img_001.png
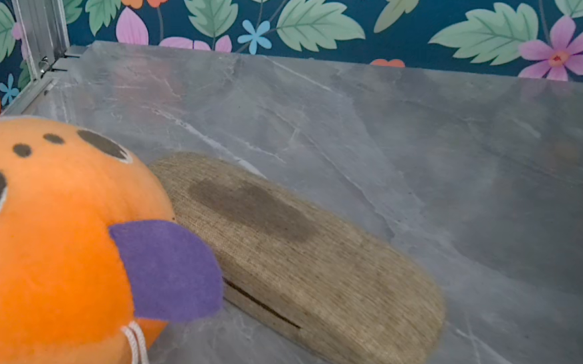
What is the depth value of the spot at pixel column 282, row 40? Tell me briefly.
17.9 inches, roughly.
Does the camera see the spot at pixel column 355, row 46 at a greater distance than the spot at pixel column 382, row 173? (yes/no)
yes
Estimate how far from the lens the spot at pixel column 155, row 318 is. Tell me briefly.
About 5.5 inches from the camera.
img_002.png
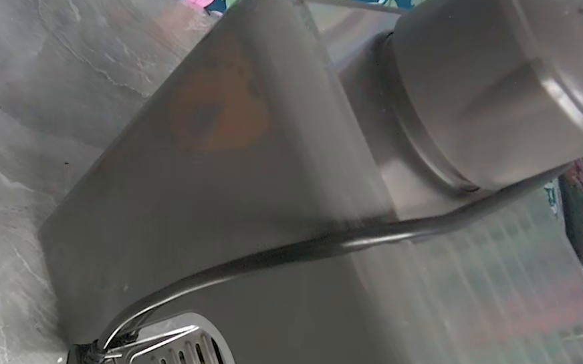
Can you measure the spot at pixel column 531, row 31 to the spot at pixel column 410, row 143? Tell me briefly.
Somewhere around 1.8 inches.
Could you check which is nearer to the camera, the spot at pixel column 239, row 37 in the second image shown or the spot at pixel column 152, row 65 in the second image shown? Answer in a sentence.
The nearer one is the spot at pixel column 239, row 37 in the second image shown.
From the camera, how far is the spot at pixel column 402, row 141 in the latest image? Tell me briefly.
7.0 inches from the camera.
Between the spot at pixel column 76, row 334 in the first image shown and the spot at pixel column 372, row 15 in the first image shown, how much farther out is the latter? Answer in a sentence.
The gap is 12.5 inches.
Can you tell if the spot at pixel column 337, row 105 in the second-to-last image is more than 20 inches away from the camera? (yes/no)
no
